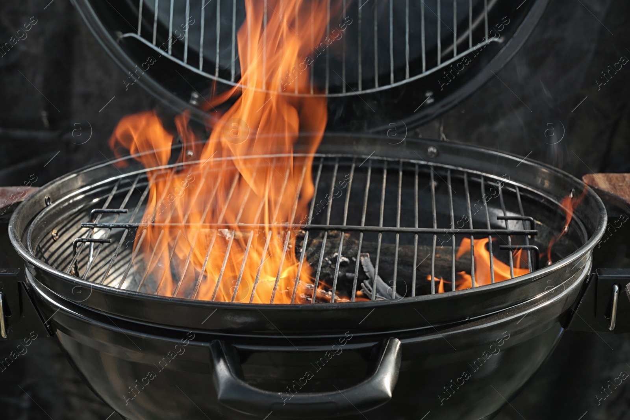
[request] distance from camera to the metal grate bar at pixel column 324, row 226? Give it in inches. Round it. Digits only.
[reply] 35
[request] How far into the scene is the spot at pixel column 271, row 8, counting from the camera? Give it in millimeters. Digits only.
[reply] 1090
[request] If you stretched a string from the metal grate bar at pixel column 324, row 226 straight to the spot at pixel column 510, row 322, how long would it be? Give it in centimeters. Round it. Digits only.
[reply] 23
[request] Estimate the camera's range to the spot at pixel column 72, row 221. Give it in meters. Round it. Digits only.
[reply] 0.95
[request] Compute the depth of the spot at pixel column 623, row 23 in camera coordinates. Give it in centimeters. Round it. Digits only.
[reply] 110
